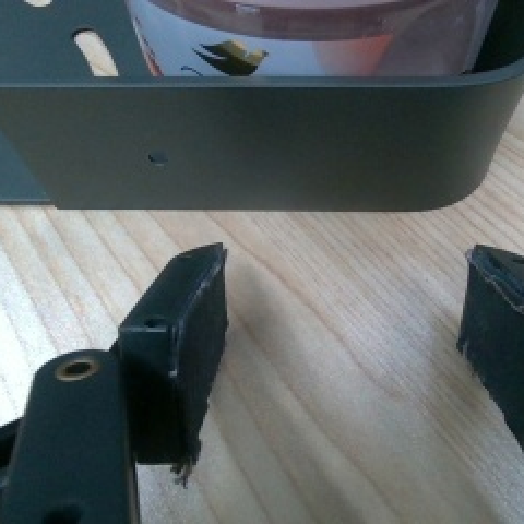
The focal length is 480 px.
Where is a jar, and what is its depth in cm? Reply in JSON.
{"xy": [208, 38], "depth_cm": 9.2}
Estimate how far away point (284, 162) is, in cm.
11.0
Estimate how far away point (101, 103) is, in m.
0.096
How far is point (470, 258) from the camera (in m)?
0.089
